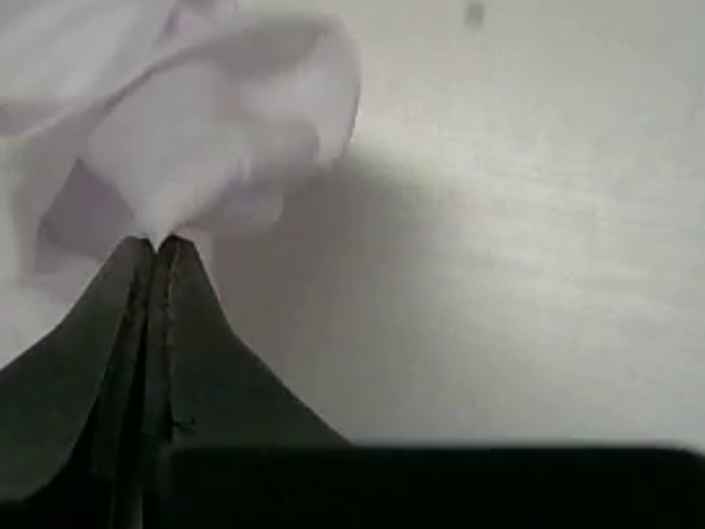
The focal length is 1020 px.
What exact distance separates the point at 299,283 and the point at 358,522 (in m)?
0.314

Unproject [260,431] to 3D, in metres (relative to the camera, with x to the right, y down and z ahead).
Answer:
(-0.008, 0.013, 0.082)

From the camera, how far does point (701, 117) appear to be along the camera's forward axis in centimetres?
33.2

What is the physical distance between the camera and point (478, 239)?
0.340 m

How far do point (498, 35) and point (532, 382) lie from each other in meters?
0.114

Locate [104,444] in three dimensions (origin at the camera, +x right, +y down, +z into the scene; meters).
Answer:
(-0.019, 0.014, 0.077)

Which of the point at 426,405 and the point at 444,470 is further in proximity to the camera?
the point at 426,405

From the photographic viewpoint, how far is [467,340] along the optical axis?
1.107 ft

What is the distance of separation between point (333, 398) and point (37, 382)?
0.255 metres

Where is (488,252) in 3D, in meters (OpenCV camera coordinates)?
(0.043, -0.004, 0.339)

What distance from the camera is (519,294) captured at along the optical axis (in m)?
0.336

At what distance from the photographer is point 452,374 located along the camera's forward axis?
337mm

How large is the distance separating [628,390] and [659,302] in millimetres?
29

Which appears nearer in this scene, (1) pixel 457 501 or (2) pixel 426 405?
(1) pixel 457 501

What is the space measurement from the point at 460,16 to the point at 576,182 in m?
0.068

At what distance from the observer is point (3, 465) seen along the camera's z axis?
70 millimetres

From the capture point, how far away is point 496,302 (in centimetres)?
33.7

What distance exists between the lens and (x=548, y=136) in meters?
0.339

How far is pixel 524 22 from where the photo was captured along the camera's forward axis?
34.3 centimetres

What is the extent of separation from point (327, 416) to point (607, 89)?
13.9 cm
